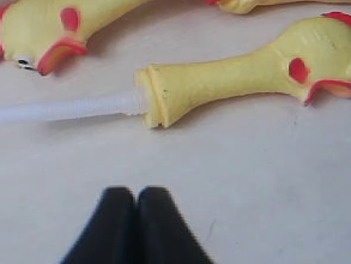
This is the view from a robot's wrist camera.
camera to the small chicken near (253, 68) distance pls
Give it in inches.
14.5

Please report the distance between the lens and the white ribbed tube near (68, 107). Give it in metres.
0.364

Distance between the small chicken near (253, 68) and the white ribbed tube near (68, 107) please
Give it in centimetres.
11.7

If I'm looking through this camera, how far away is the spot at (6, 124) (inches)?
14.8

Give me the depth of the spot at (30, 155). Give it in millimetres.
367

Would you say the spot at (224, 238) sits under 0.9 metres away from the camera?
Yes

